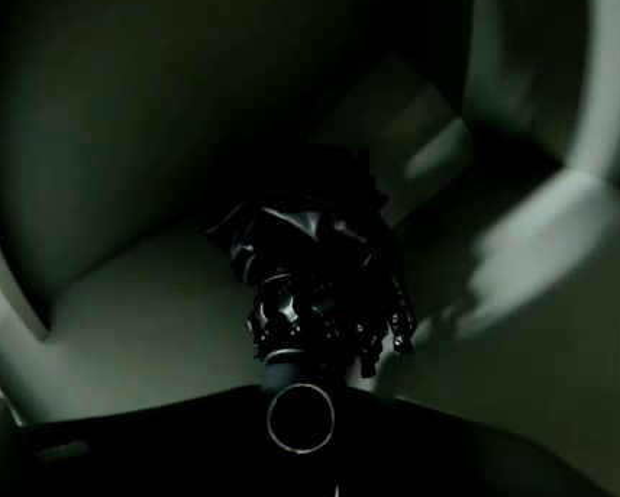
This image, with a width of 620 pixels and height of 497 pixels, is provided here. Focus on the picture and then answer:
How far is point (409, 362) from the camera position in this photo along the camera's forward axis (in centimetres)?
12.5

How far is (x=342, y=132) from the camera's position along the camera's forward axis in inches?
11.70

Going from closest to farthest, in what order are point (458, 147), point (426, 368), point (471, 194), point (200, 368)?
point (426, 368) < point (200, 368) < point (471, 194) < point (458, 147)

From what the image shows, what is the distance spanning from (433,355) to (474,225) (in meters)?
0.128

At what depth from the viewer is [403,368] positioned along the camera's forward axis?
0.125 meters

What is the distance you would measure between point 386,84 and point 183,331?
1.182 ft

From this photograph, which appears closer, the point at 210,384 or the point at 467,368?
the point at 467,368

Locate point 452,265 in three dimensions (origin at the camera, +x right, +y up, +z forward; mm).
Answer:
(117, -12, 162)

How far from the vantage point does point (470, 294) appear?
126 mm

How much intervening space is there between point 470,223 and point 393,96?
0.644 ft

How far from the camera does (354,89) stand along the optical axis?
26.8 cm

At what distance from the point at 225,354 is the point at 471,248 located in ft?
0.706

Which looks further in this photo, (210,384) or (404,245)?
(404,245)

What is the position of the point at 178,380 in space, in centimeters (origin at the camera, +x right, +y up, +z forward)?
(-9.1, -8.9, 12.0)

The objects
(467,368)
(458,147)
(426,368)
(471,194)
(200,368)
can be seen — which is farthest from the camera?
(458,147)

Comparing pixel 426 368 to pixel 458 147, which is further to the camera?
pixel 458 147

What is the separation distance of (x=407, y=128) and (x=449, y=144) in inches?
2.37

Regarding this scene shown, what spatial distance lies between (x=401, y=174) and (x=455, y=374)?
26.9 cm

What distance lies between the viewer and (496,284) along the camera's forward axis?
11.4 centimetres

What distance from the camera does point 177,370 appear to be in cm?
12.4

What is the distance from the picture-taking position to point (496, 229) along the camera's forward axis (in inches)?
5.80

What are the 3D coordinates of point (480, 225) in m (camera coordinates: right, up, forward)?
(0.150, 0.024, 0.168)

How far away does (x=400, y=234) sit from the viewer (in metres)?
0.289
